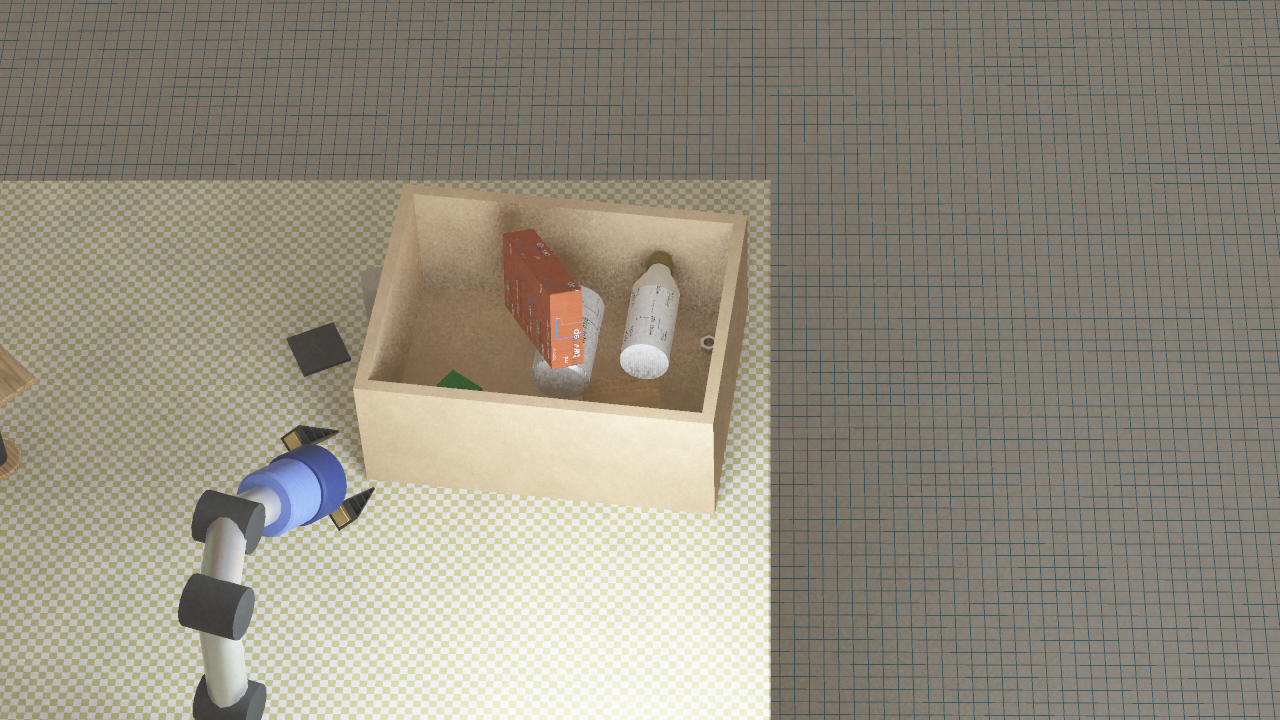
**Tell me the distance from the viewpoint to the tile at 318,349.**
4.00 meters

**Looking at this photo, what's the depth of pixel 701,314?**
4.02 meters

**Pixel 259,31 vs the box at 543,298: is the first one nearer the camera?**
Nope

**The bottle at 651,321 is how far from the tile at 318,349?**
0.42 meters

**Looking at this photo, is pixel 708,471 or pixel 268,62 farther from where the picture was taken?**
Pixel 268,62

**Of pixel 509,168 and pixel 540,277, which one is farther from the camera?**
Pixel 509,168

**Straight-line distance, the box at 543,298 to pixel 701,314?**
0.32 meters

